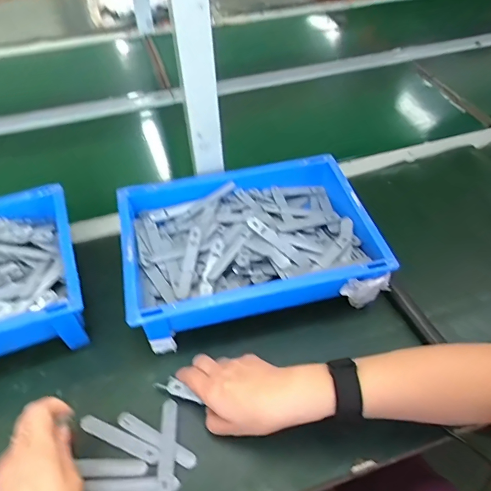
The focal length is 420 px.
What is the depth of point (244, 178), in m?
0.513
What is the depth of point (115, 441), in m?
0.435
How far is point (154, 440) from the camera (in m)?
0.435
